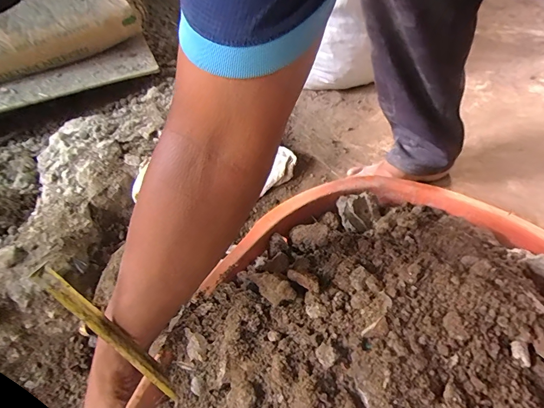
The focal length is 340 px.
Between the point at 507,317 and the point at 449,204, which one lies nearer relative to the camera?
the point at 507,317

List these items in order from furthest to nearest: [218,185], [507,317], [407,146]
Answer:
[407,146] > [507,317] > [218,185]

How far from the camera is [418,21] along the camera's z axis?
0.413 m

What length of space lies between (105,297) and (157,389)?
0.192 m

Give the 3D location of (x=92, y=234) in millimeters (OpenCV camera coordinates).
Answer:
(-292, 50, 533)

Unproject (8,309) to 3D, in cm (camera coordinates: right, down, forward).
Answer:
(-35.0, 14.0, 42.6)

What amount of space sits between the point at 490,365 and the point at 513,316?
4.7cm

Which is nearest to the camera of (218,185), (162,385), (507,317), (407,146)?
(218,185)

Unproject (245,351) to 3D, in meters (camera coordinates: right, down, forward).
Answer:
(-0.025, 0.134, 0.309)

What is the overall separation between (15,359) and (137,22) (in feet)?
2.364

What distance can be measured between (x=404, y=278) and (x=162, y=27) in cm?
101.1

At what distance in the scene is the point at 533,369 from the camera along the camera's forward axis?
278 millimetres

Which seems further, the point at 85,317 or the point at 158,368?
the point at 158,368

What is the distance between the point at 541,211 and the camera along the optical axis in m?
0.618

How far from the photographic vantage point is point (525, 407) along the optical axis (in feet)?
0.850

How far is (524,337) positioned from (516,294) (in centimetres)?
3.9

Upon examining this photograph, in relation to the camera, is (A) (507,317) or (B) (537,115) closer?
(A) (507,317)

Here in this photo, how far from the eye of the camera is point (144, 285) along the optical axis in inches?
11.16

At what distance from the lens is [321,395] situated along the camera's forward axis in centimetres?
26.6

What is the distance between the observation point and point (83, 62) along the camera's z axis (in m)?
0.782

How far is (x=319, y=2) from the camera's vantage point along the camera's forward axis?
0.617ft

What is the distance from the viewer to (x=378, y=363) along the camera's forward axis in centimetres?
27.0

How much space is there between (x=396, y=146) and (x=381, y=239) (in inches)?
11.23
